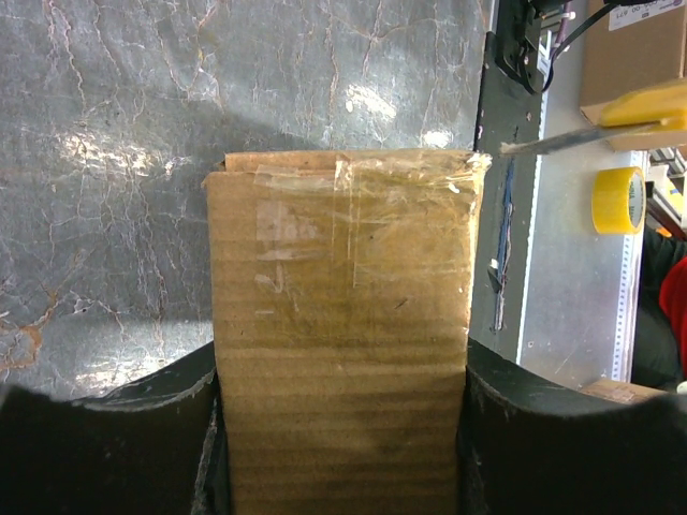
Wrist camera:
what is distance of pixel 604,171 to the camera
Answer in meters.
That's 0.597 m.
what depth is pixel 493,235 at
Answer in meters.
I'd estimate 0.408 m.
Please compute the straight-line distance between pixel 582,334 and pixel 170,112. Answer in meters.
The distance is about 0.585 m.
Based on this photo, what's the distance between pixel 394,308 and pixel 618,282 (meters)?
Approximately 0.743 m.
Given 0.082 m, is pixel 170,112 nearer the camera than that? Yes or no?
No.
